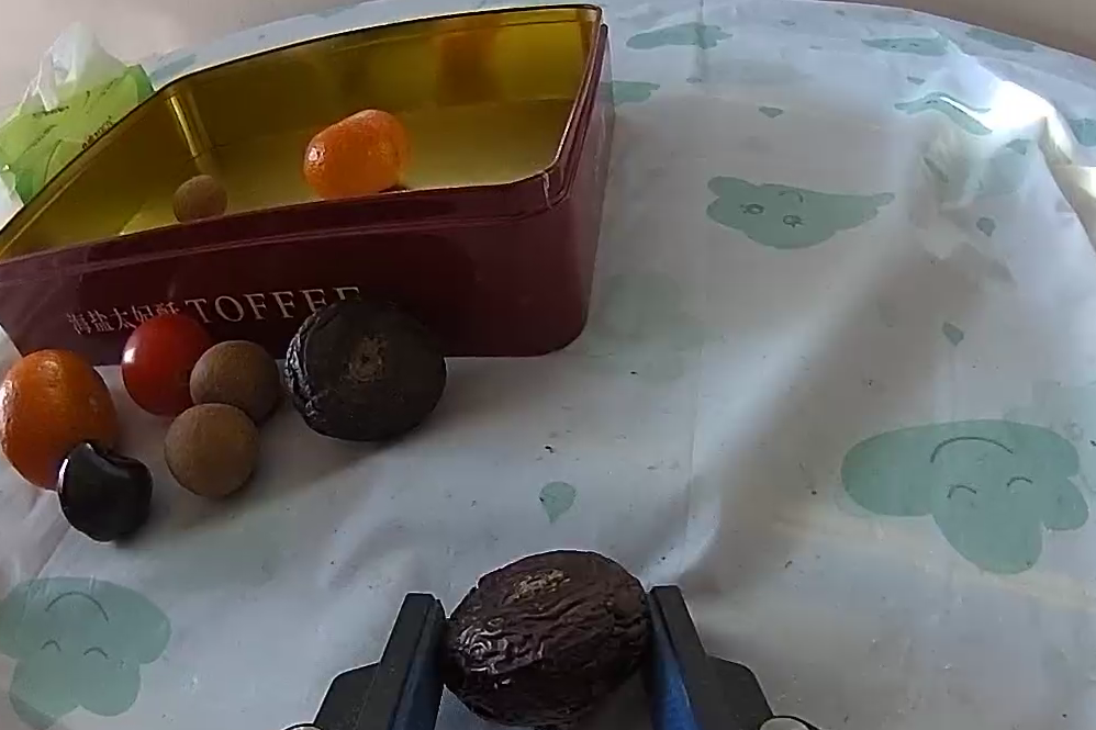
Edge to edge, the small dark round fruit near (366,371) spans four centimetres.
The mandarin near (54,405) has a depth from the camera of fifteen centimetres.
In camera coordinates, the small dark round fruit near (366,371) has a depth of fifteen centimetres.
